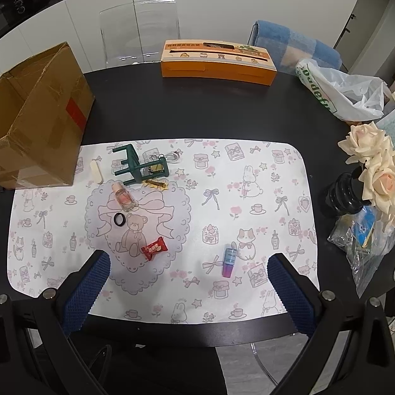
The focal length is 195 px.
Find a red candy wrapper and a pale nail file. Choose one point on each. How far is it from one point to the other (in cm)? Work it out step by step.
Red candy wrapper: pixel (155, 247), depth ≈ 35.5 cm
Pale nail file: pixel (96, 171), depth ≈ 40.3 cm
Difference in the image plane ≈ 21.0 cm
Depth difference = 40.3 - 35.5 = 4.8 cm
Straight-line distance = √(difference in the image plane² + depth difference²) = √(21.0² + 4.8²) = 21.5 cm
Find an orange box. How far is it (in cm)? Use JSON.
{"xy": [218, 66], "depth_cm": 45.5}
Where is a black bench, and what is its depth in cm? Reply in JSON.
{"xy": [218, 108], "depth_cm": 46.5}
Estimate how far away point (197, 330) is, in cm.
32.1
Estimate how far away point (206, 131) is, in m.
0.444
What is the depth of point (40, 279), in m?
0.339
